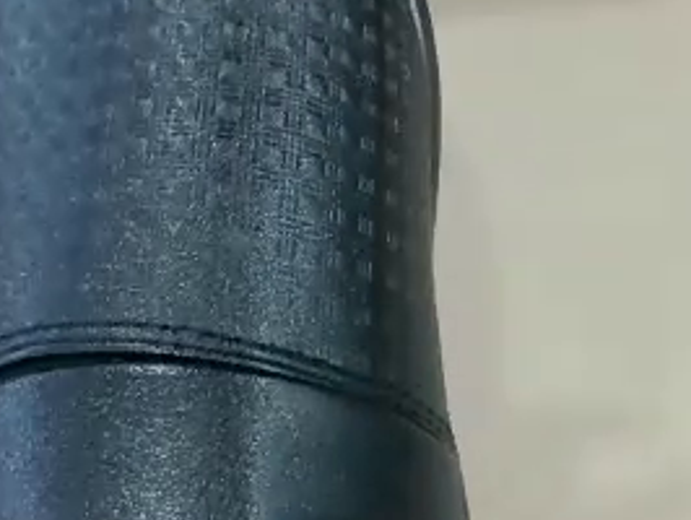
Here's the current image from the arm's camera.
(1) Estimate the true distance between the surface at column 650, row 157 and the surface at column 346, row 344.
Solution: 32.0 cm
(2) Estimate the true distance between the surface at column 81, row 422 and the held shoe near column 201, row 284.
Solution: 2.0 cm
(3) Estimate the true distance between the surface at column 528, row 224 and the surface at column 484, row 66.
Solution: 7.6 cm
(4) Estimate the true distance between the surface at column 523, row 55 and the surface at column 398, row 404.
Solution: 33.0 cm
